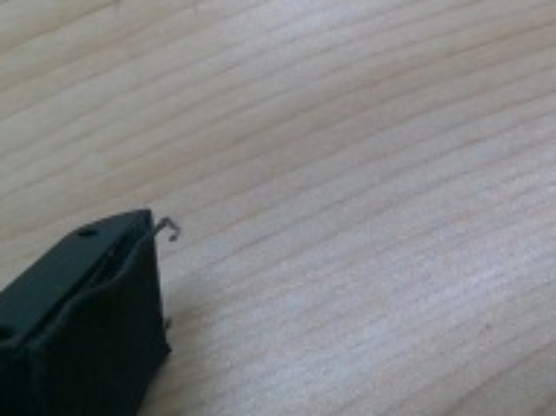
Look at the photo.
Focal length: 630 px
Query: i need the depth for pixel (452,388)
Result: 3.8 in
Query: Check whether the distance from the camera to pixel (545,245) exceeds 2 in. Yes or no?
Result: yes
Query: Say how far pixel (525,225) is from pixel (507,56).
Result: 1.5 in
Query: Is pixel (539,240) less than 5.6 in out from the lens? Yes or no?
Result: yes
